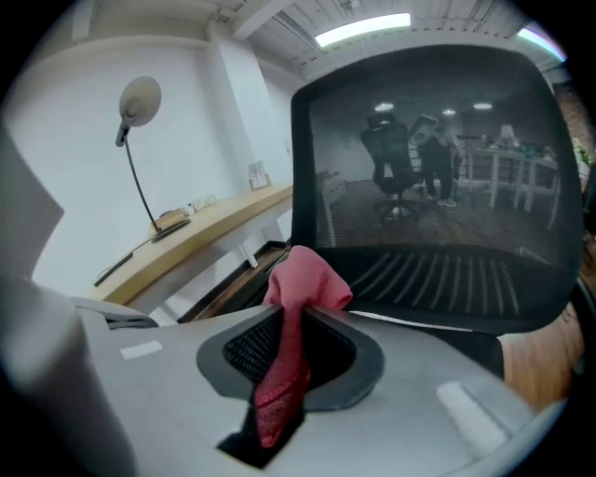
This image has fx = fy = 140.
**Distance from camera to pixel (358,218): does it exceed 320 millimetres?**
No.

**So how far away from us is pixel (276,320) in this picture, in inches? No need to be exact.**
Somewhere near 4 inches.

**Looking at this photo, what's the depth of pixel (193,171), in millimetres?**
Estimated at 968 millimetres.

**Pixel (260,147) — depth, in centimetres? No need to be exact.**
It's 119 centimetres away.

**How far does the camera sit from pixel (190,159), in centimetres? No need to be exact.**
93 centimetres or so.

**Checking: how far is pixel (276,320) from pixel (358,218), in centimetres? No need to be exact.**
~17 centimetres

